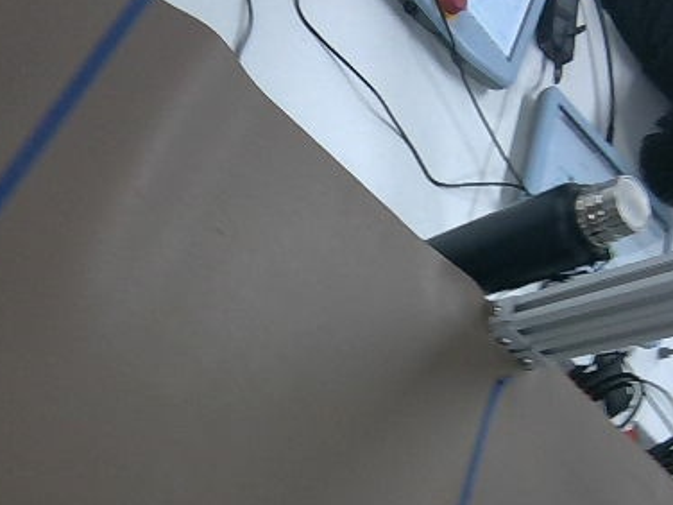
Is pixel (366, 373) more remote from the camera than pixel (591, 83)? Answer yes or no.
No.
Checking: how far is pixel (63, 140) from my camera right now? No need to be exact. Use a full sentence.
Relative to the camera, pixel (63, 140) sits at a depth of 467mm.
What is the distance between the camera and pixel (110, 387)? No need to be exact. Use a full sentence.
From the lens, pixel (110, 387) is about 459mm away.
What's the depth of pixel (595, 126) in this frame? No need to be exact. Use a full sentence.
Looking through the camera, pixel (595, 126) is about 1196mm away.
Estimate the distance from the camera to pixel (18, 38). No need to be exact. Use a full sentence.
The picture puts pixel (18, 38) at a depth of 458mm.
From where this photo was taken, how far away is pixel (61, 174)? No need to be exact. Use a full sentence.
The range from the camera to pixel (61, 174) is 462mm.
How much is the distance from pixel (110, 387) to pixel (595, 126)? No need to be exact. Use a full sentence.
distance from pixel (110, 387) to pixel (595, 126) is roughly 921mm
